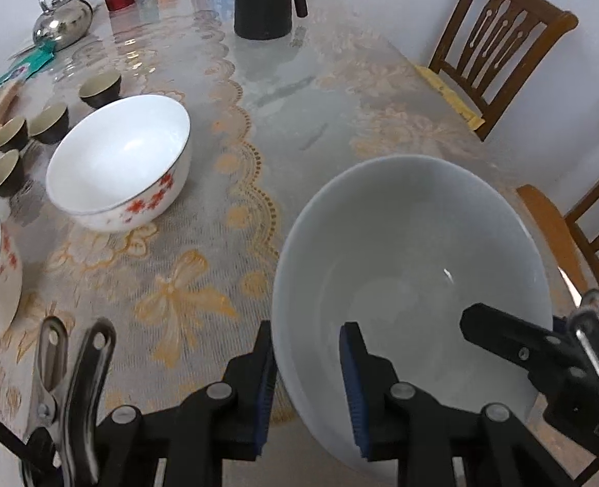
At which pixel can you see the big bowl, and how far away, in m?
(415,258), 0.151 m

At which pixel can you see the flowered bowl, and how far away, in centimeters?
(119,163), 24.6 centimeters

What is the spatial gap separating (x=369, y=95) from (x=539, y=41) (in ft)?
2.239

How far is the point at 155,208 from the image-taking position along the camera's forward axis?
0.675 ft

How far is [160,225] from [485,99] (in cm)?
101.1

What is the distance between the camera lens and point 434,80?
0.936m

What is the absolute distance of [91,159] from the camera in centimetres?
22.8

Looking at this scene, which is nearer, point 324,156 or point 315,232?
point 315,232

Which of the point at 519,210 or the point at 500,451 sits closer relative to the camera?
the point at 500,451

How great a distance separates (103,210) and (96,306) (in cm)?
8.4

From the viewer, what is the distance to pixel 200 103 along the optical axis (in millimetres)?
323

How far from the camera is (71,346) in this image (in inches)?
7.42

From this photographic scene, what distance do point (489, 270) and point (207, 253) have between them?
192mm

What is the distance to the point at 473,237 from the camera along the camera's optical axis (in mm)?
139

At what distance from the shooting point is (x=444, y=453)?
52 millimetres

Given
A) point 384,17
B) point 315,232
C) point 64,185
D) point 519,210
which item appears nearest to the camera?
point 315,232

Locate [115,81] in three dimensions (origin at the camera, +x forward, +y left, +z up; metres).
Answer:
(0.300, 0.226, 0.199)

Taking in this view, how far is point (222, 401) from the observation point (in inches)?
2.82

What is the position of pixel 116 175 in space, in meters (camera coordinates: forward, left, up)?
(0.245, 0.165, 0.061)
